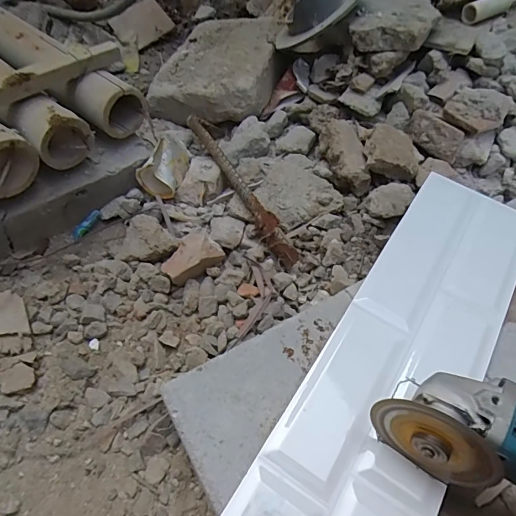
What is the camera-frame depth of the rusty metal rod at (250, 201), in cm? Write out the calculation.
Edge pixels: (193, 115), (291, 266)
True span across the view ≈ 26.2 cm
Span in pixels = √((291 - 193)² + (266 - 115)²) = 180 px
Focal length ≈ 420 px
Distance from the camera = focal length × true span / span in pixels = 420 × 26.2 / 180 = 61.1 cm
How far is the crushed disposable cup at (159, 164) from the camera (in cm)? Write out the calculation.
Edge pixels: (179, 140), (149, 193)
True span across the view ≈ 9.2 cm
Span in pixels = √((179 - 149)² + (193 - 140)²) = 61 px
Distance from the camera = focal length × true span / span in pixels = 420 × 9.2 / 61 = 63.3 cm
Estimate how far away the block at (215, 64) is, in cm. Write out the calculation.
Edge pixels: (156, 73), (281, 73)
True span across the view ≈ 22.5 cm
Span in pixels = 281 - 156 = 125 px
Distance from the camera = focal length × true span / span in pixels = 420 × 22.5 / 125 = 75.6 cm
